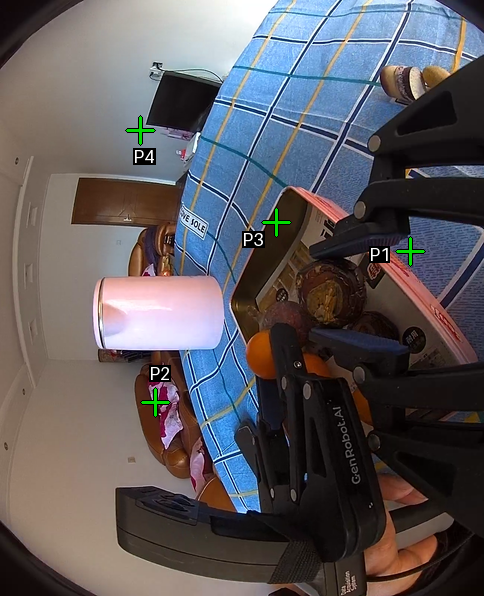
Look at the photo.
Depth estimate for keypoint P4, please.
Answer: The depth is 1800 mm.
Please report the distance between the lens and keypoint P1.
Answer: It's roughly 131 mm from the lens.
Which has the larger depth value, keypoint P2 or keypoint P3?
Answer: Keypoint P2 is further.
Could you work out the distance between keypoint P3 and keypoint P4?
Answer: Somewhere around 2711 mm.
